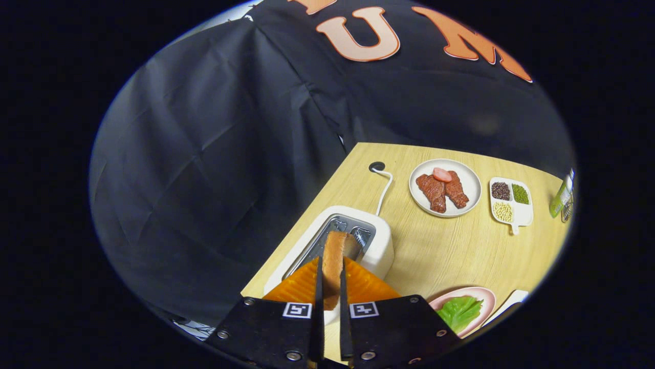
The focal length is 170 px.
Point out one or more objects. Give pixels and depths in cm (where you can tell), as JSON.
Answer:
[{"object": "pink plate", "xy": [488, 296]}, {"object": "white toaster", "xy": [376, 246], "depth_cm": 19.4}, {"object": "white cord", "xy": [383, 189]}]

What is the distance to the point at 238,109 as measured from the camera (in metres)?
0.571

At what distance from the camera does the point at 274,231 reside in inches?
35.06

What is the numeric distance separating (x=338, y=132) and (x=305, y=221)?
2.185 ft

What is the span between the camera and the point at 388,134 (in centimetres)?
75.5

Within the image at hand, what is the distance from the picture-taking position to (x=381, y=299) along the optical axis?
0.076 m

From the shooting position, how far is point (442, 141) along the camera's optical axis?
0.559 metres

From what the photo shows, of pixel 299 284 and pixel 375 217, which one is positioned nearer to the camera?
pixel 299 284

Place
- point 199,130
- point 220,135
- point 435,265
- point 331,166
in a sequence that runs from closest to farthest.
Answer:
point 435,265 < point 199,130 < point 220,135 < point 331,166

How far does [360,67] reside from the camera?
50.2cm

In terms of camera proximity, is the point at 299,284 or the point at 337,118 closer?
the point at 299,284

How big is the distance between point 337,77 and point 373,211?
0.710 metres

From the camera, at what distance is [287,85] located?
660mm

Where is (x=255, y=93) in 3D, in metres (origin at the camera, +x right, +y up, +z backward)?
(-0.370, 0.537, -0.606)

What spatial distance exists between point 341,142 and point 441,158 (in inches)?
25.04

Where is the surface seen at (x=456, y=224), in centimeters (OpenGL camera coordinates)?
(28.9, -8.9, -30.6)

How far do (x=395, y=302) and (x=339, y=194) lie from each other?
469 mm

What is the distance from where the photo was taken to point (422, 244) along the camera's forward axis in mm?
316
